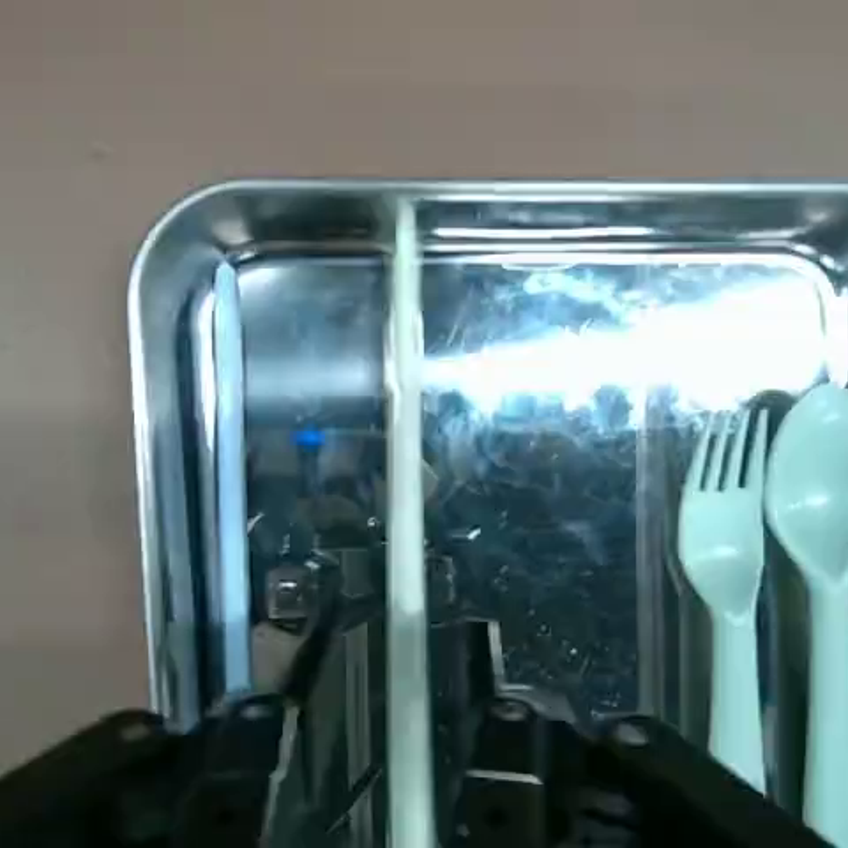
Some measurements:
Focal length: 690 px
In the approach direction, what's the distance between the fingertips and the chopstick at [405, 387]?
(A) 2.6 centimetres
(B) 4.2 centimetres
(C) 1.0 centimetres
(D) 1.6 centimetres
A

by how far is the cutlery box at [536, 193] above or below the gripper axis in the wrist cam image
(A) down: 10.7 centimetres
(B) up: 10.7 centimetres
B

Is the cutlery box at [536, 193] on the gripper's right or left side?
(A) right
(B) left
A

